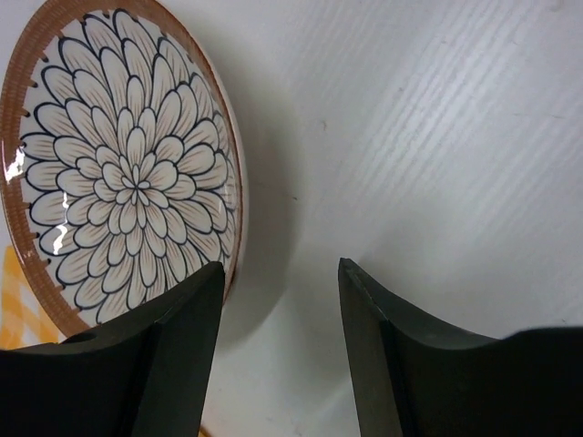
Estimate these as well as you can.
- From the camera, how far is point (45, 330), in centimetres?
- 29.1 cm
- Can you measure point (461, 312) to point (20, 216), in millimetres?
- 275 mm
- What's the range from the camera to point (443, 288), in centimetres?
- 14.6 cm
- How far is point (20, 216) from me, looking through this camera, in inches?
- 9.6 in
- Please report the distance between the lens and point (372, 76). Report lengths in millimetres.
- 151 mm
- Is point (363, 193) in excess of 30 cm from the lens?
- no
